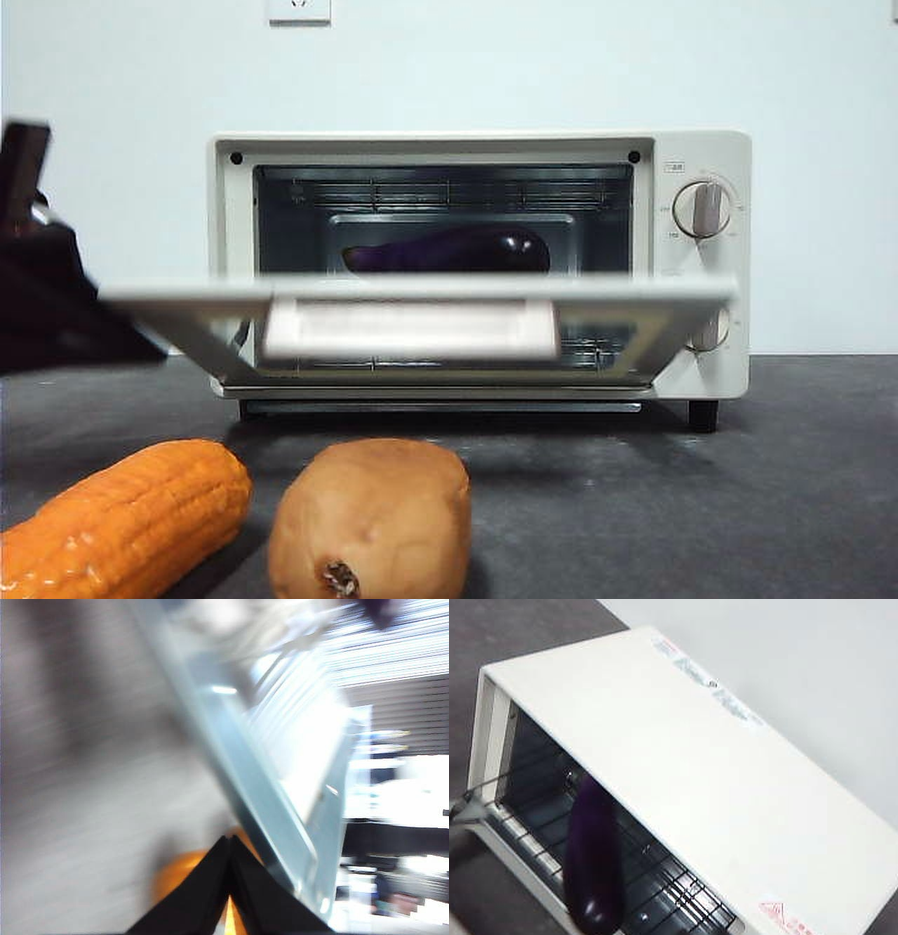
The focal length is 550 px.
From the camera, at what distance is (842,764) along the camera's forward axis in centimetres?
78.9

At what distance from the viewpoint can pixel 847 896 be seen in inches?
16.19

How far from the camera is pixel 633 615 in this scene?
96.5 cm

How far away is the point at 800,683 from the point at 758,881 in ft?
1.521

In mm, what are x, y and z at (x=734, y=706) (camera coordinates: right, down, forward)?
(60, -60, 544)

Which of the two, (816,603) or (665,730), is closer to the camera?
(665,730)

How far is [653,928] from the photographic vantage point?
0.487 metres

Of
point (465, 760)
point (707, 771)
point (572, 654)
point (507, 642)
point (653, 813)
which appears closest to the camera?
point (653, 813)

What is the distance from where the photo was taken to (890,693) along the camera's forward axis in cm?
70.9

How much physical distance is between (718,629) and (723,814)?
1.616 ft

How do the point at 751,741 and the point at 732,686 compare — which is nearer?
the point at 751,741

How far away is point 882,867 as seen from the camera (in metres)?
0.449

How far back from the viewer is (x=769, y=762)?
0.498m

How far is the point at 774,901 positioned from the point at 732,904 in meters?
0.035

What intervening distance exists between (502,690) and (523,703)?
33 mm

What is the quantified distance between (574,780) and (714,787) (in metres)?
0.223

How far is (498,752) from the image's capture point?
0.512 m

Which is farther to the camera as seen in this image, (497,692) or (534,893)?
(534,893)

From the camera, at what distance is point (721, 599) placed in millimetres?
836

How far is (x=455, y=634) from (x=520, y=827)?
1.256ft

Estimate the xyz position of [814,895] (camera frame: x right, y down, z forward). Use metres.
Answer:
(0.105, 0.096, 0.401)

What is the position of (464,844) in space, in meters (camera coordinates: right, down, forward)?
(-0.215, 0.081, 0.575)

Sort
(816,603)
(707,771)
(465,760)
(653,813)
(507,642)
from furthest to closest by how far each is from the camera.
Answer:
(507,642) > (816,603) > (465,760) > (707,771) > (653,813)
